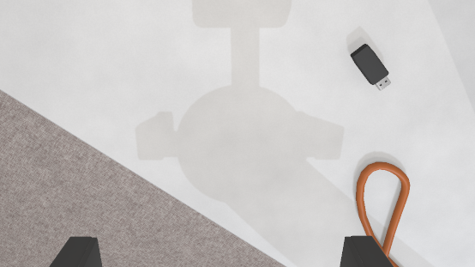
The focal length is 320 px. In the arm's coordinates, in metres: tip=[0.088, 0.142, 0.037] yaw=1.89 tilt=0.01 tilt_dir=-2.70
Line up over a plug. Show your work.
Plug: pixel (370, 66)
Spot straight below the gripper: (221, 103)
Error right in the picture: about 0.090 m
Error up in the picture: about 0.026 m
Picture right, in the arm's axes = (cos(yaw), sin(yaw)) = (cos(1.89), sin(1.89)) = (-0.314, 0.949)
Picture up, in the arm's axes = (-sin(yaw), cos(yaw)) = (-0.949, -0.314)
Move = error right * picture right + error up * picture up = 0.090 * (-0.314, 0.949) + 0.026 * (-0.949, -0.314) = (-0.053, 0.077) m
Target = tip + move = (0.088, 0.142) + (-0.053, 0.077) = (0.035, 0.219) m
Distance to move = sqrt((-0.053)^2 + 0.077^2) = 0.093 m
Lined up before the move (within 0.02 m)? 0.093 >= 0.02, so no
